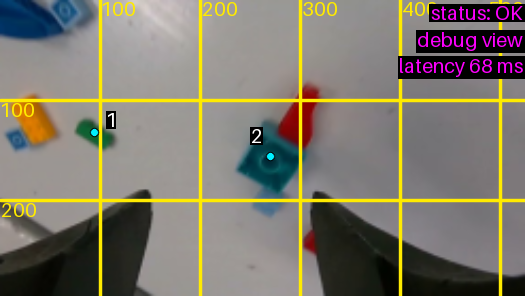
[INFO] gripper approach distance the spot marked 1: 8.6 cm.
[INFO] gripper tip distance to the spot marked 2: 7.2 cm.
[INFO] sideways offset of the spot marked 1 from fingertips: Left by 9.7 cm.
